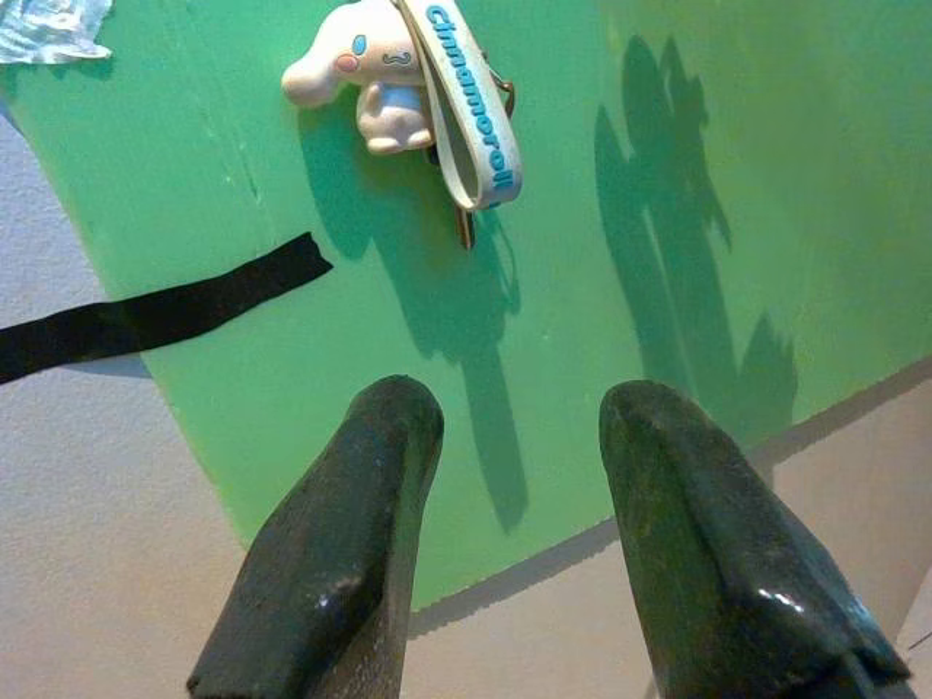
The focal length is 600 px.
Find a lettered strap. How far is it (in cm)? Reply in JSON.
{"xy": [466, 102], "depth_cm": 14.7}
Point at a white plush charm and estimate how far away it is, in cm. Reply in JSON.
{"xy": [364, 74], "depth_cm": 15.3}
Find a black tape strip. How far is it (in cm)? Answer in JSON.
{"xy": [144, 312], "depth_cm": 18.1}
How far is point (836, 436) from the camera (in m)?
0.411
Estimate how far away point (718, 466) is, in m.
0.070
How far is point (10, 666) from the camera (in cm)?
21.8
